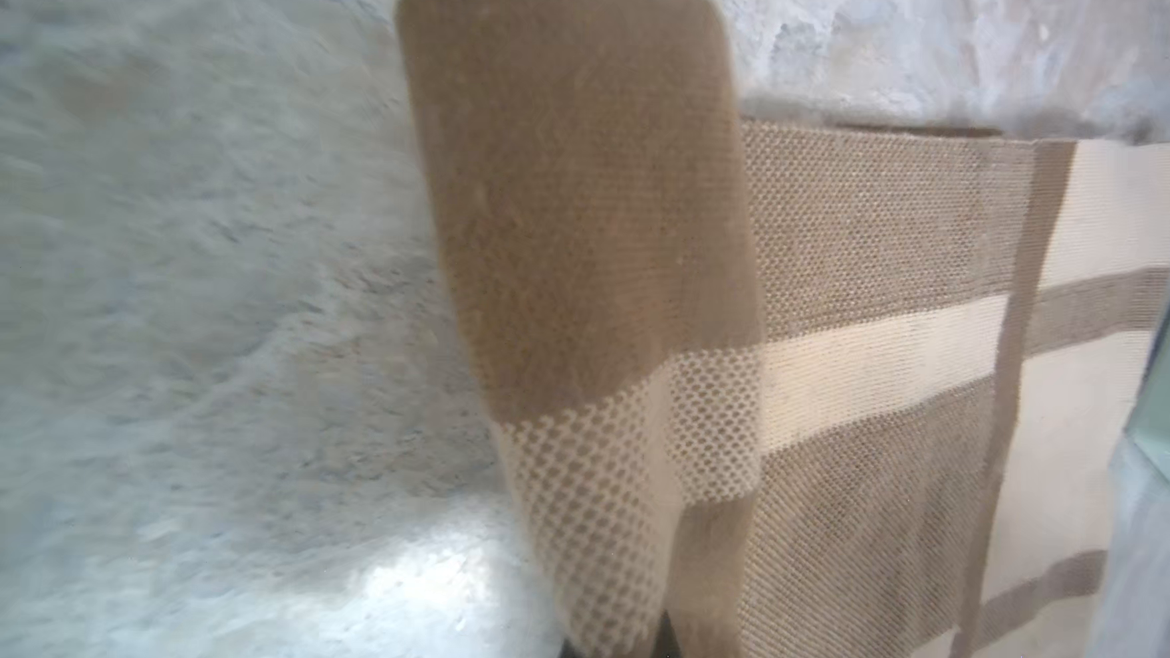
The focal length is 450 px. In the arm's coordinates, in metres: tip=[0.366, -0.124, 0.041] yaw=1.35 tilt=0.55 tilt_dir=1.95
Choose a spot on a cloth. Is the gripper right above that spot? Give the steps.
Cloth: at (808, 341)
Going straight down, the gripper lands at: (579, 516)
Offset right in the image ≈ 0.073 m
Offset up in the image ≈ 0.039 m
Image right, in the arm's axes = (cos(yaw), sin(yaw)) = (cos(1.35), sin(1.35)) = (0.219, 0.976)
Image up, in the arm's axes = (-sin(yaw), cos(yaw)) = (-0.976, 0.219)
Move = offset right * image right + offset up * image up = 0.073 * (0.219, 0.976) + 0.039 * (-0.976, 0.219) = (-0.022, 0.080) m
Goal = tip + move = (0.366, -0.124) + (-0.022, 0.080) = (0.344, -0.044) m
Length of the move = sqrt((-0.022)^2 + 0.080^2) = 0.083 m
Lined up (within 0.02 m)? 0.083 >= 0.02, so no
